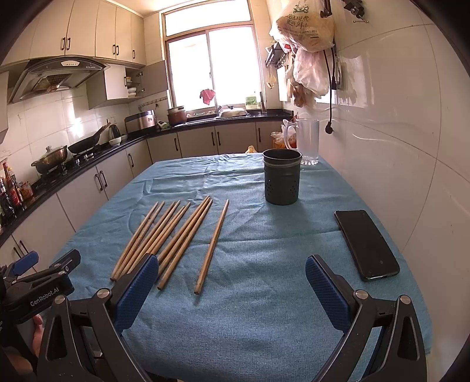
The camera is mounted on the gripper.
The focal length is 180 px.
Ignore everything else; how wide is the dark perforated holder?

approx. 7.2 cm

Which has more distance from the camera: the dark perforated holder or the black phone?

the dark perforated holder

